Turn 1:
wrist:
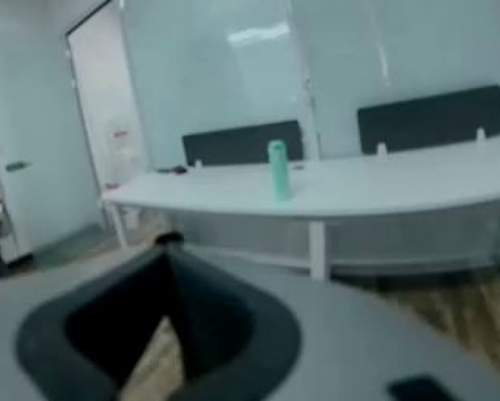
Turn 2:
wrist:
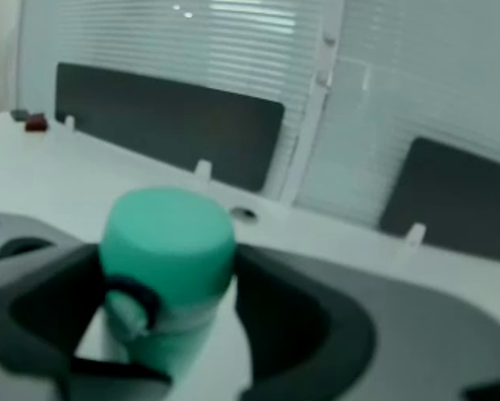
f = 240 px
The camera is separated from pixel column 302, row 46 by 0.5 m.
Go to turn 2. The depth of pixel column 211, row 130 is 0.6 m.
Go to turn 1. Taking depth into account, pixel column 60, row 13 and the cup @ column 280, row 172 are 2.9 m apart.
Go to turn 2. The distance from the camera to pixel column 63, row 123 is 0.7 m.
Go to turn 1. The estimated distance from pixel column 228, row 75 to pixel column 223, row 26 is 0.3 m.
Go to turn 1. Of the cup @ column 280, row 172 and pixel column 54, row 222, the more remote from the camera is pixel column 54, row 222.
